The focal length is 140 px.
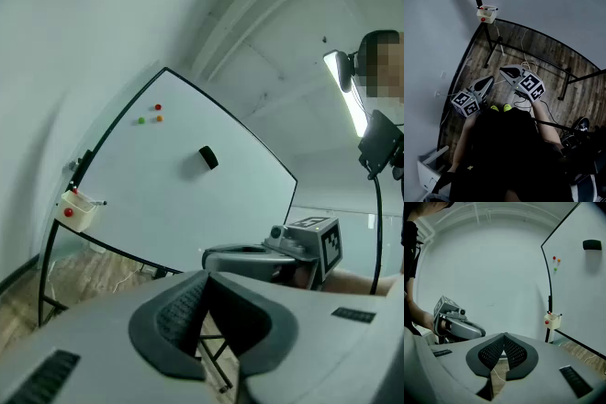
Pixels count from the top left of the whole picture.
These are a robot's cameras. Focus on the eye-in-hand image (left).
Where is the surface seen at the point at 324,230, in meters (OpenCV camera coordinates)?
(0.142, 0.034, 0.127)

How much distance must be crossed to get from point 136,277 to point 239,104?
11.575 feet

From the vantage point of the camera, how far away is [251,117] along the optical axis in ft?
8.29

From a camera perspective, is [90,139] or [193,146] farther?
[90,139]

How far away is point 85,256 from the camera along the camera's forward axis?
4.774ft

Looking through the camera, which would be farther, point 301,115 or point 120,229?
point 301,115

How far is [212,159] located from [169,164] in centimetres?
19.6

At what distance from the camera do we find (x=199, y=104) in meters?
0.62

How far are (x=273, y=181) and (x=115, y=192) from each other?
2.858 ft

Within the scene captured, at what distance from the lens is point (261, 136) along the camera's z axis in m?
2.85

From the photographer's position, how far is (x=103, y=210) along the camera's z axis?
49.7 centimetres

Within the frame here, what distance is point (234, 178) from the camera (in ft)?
2.35

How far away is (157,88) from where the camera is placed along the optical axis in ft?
1.77

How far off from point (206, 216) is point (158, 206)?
23.2cm

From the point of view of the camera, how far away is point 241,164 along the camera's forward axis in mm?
729

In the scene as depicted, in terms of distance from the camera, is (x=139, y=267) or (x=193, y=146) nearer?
(x=193, y=146)

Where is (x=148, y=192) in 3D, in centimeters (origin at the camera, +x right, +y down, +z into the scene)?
(-22.5, -4.0, 56.2)

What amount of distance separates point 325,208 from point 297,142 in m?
1.52

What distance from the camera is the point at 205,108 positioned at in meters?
0.63

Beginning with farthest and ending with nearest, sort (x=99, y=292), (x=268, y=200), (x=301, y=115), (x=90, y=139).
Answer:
(x=301, y=115), (x=99, y=292), (x=90, y=139), (x=268, y=200)

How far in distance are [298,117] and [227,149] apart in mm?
2425

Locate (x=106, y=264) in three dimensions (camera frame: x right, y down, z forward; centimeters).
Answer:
(-130.4, 84.5, 161.2)

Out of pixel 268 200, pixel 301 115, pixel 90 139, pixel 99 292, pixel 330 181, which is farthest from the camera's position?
pixel 330 181
